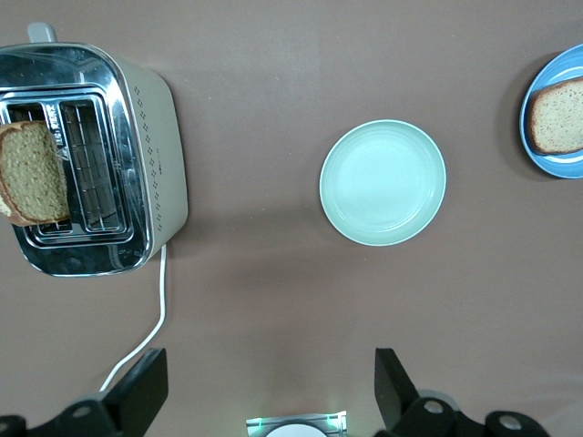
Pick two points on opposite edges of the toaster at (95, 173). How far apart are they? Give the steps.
Actual size ~ 24.4 cm
Edge pixels: (79, 44), (108, 274)
Size in the image = sqrt((108 - 79)**2 + (274 - 44)**2) = 232 px
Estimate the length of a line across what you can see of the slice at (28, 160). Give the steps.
Actual size ~ 10.5 cm
Edge pixels: (25, 121), (35, 224)
Size in the image = sqrt((35 - 25)**2 + (224 - 121)**2) = 103 px
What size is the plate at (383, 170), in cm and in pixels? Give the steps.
Actual size ~ 19.8 cm
Edge pixels: (383, 120), (383, 245)
Size in the image = 245 - 120 = 125 px
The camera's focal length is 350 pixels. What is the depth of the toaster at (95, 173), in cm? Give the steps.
Distance = focal length * actual size / size in the image = 350 * 24.4 / 232 = 36.8 cm
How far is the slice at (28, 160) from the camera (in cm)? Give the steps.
Distance = focal length * actual size / size in the image = 350 * 10.5 / 103 = 35.7 cm
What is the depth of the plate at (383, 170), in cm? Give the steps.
Distance = focal length * actual size / size in the image = 350 * 19.8 / 125 = 55.4 cm
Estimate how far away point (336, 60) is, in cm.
52.3
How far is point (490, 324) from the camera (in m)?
0.643
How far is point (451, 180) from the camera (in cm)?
57.4
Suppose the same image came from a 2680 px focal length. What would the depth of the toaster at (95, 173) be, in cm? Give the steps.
Distance = focal length * actual size / size in the image = 2680 * 24.4 / 232 = 281.9 cm
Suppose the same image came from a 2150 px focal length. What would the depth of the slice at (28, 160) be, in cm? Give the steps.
Distance = focal length * actual size / size in the image = 2150 * 10.5 / 103 = 219.2 cm
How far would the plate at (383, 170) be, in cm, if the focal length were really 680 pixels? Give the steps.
Distance = focal length * actual size / size in the image = 680 * 19.8 / 125 = 107.7 cm
